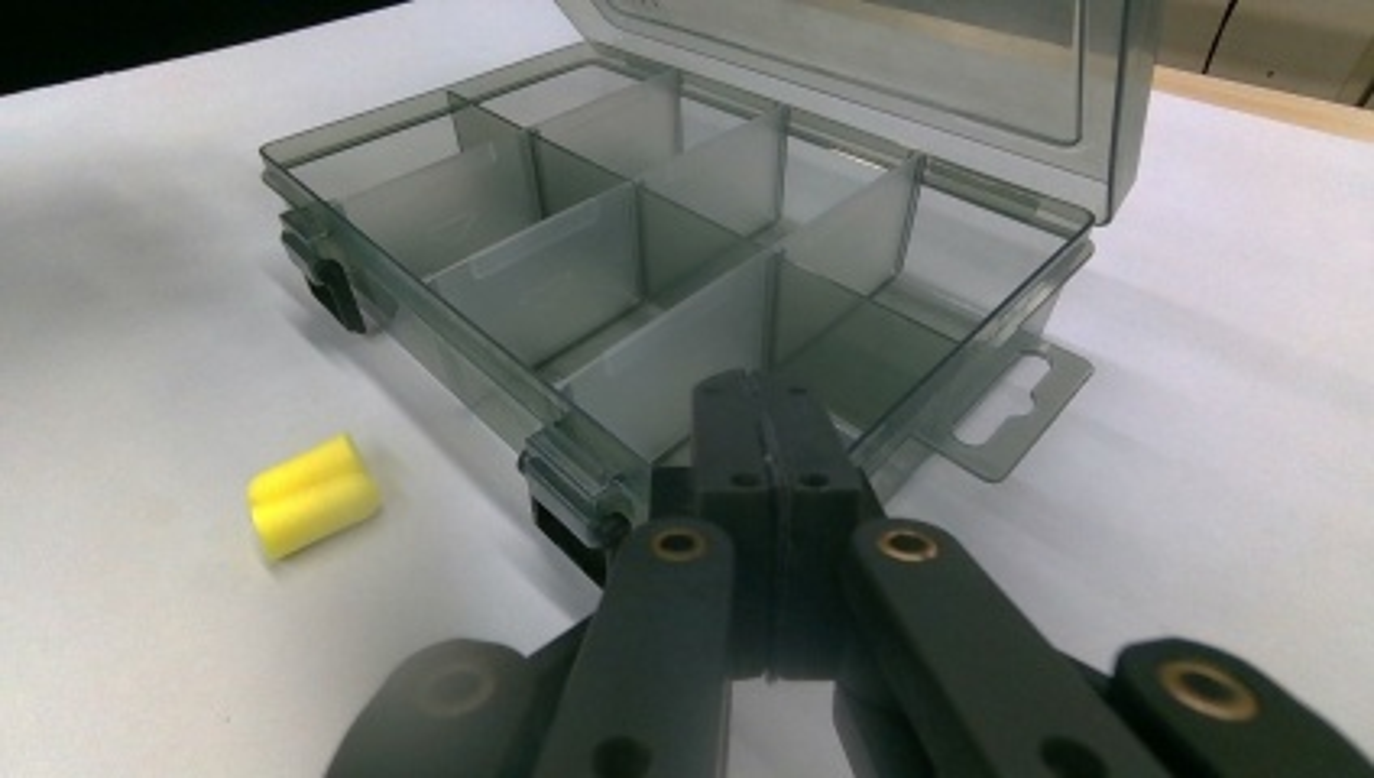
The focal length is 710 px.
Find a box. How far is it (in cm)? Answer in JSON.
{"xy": [785, 186], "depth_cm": 23.0}
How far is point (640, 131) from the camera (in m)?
0.242
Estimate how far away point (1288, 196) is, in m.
0.250
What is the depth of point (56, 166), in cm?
29.5
